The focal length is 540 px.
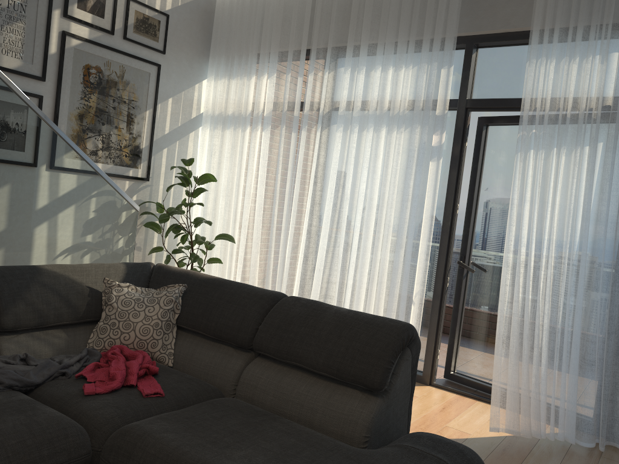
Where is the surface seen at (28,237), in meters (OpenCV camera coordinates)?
(-1.39, 0.03, 2.65)

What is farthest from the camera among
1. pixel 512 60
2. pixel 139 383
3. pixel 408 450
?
pixel 512 60

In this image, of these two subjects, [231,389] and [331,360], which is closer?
[331,360]

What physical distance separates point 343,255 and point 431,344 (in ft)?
2.94

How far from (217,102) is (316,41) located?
1090mm

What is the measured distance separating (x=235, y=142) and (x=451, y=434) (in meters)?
2.90

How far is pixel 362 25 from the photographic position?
4127mm

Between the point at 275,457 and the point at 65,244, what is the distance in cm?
177

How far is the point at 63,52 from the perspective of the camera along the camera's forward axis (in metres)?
3.83

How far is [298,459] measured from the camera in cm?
165

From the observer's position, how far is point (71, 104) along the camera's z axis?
393cm

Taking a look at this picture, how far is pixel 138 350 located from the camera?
246cm

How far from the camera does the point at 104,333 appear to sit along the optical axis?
8.03 ft

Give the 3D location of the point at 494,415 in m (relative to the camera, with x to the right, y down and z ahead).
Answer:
(1.03, 1.02, 2.97)

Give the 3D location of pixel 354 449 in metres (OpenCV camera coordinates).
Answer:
(0.15, 0.73, 1.80)

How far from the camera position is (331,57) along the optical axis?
164 inches

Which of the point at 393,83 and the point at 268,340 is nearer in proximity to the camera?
the point at 268,340

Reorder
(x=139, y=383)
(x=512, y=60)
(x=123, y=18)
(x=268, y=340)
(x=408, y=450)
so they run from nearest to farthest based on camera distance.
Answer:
(x=408, y=450)
(x=139, y=383)
(x=268, y=340)
(x=512, y=60)
(x=123, y=18)

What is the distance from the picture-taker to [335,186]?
4.09 m

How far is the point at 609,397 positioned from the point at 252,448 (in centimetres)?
239

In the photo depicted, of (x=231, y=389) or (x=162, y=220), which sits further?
(x=162, y=220)

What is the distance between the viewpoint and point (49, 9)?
371 cm

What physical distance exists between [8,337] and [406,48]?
10.1ft
